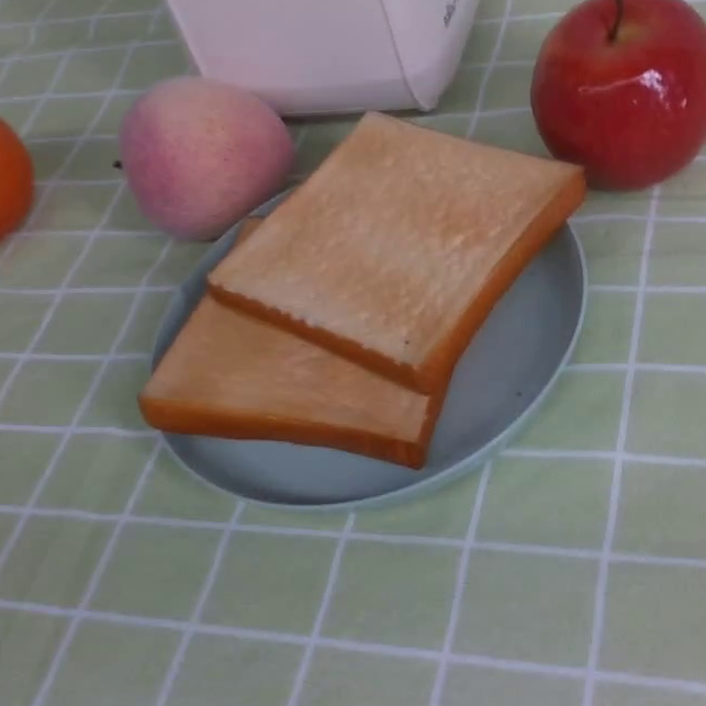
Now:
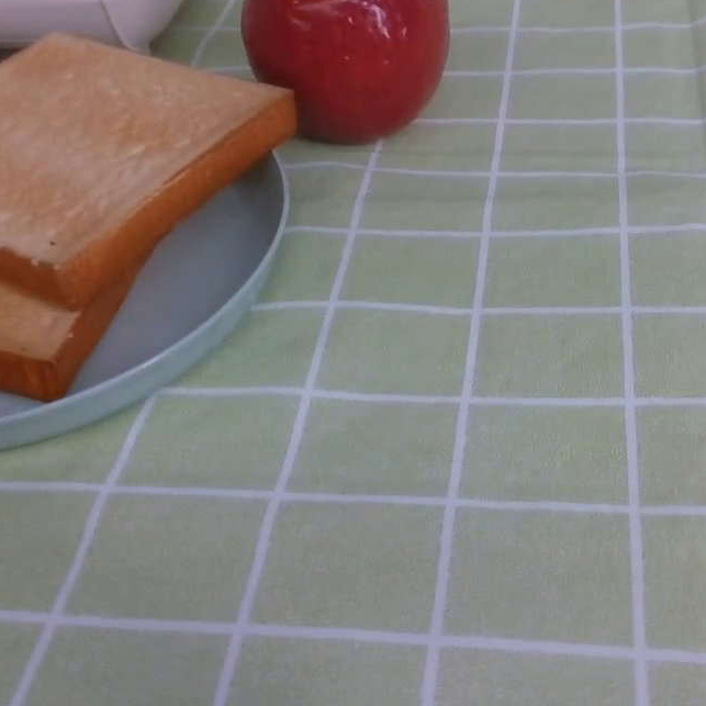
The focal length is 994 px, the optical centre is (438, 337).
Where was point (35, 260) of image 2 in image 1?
[397, 361]
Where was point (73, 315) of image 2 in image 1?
[425, 398]
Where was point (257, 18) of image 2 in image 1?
[547, 99]
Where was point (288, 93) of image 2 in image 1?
[578, 170]
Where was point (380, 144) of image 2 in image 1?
[657, 189]
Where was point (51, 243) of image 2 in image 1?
[405, 342]
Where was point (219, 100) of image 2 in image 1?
[519, 181]
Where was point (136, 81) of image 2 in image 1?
[444, 164]
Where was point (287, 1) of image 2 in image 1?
[574, 85]
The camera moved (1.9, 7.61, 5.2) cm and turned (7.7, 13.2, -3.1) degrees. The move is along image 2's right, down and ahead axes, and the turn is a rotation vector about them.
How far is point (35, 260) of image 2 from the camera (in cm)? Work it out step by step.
In image 1: (397, 361)
Lens distortion: small
With the camera's turn undone = (397, 361) rotated by (-7.7, -13.2, 3.1) degrees = (154, 491)
Disparity in y = 491 − 260 = 231 px
Pixels from centre = 491 − 337 = 154 px
Depth = (focal length × move down − pixels from centre × move ahead) ÷ disparity = (994 × 7.61 − 154 × 5.2) ÷ 231 = (7564.34 − 800.8) ÷ 231 = 6763.54 ÷ 231 = 29.3 cm
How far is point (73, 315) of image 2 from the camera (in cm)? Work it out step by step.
In image 1: (425, 398)
Lens distortion: small
With the camera's turn undone = (425, 398) rotated by (-7.7, -13.2, 3.1) degrees = (181, 531)
Disparity in y = 531 − 315 = 216 px
Pixels from centre = 531 − 337 = 194 px
Depth = (focal length × move down − pixels from centre × move ahead) ÷ disparity = (994 × 7.61 − 194 × 5.2) ÷ 216 = (7564.34 − 1008.8) ÷ 216 = 6555.54 ÷ 216 = 30.3 cm
